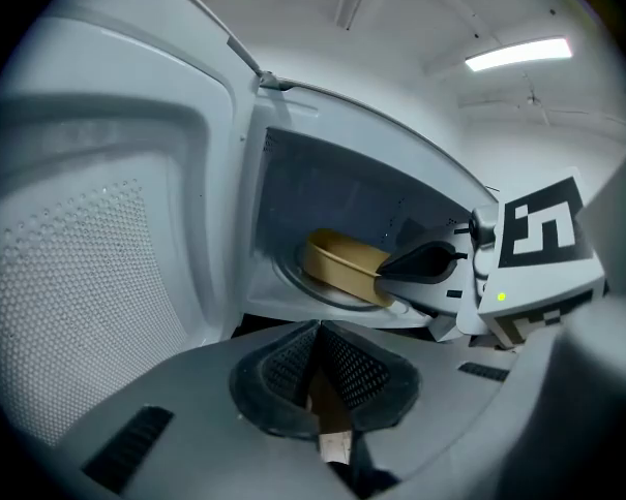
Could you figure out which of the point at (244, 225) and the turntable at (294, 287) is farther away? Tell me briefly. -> The turntable at (294, 287).
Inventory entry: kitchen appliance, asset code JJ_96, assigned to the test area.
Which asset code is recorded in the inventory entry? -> The recorded asset code is JJ_96.
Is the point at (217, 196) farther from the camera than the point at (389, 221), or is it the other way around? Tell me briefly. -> That's the point at (389, 221).
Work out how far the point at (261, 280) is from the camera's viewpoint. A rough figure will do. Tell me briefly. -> The point at (261, 280) sits about 20 centimetres away.
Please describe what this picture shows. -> A wide-angle view shows robotic grippers at an open microwave, with one of them at a yellowish-tan container inside it.
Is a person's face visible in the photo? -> No, none is visible.
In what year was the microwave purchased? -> The photo does not allow me to tell when it was purchased.
